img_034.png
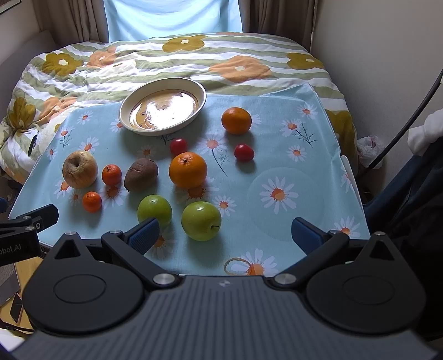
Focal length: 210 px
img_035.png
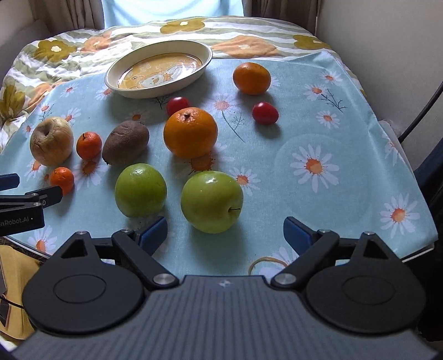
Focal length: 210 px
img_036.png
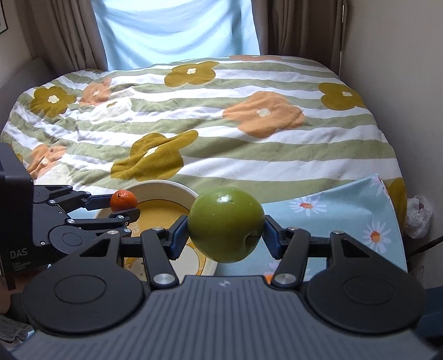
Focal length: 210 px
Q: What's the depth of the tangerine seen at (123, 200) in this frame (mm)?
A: About 230 mm
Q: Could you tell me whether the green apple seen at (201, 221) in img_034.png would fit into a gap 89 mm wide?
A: Yes
